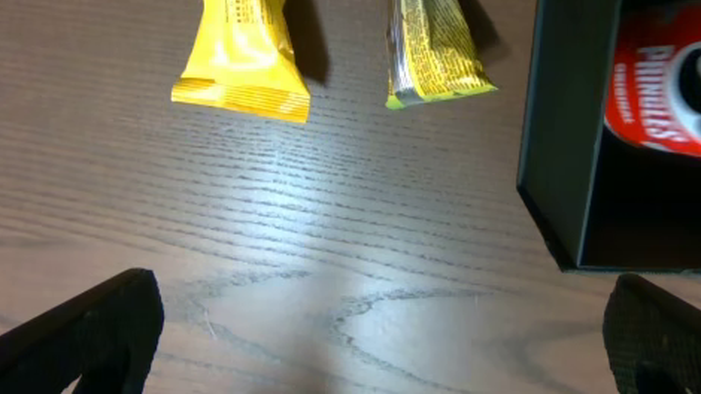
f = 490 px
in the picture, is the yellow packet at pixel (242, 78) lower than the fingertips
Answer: no
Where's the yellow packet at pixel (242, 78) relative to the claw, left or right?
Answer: left
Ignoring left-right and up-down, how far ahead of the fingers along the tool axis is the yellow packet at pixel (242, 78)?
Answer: about 13.6 centimetres
